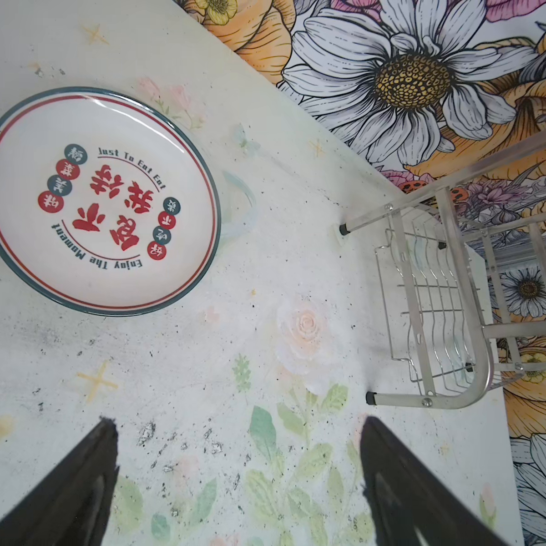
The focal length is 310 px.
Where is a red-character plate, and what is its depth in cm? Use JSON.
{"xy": [89, 171], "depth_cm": 28.4}
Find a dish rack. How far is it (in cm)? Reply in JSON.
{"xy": [457, 349], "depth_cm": 58.1}
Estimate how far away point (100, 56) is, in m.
0.323
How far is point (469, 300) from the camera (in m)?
0.322
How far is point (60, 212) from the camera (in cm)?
26.2
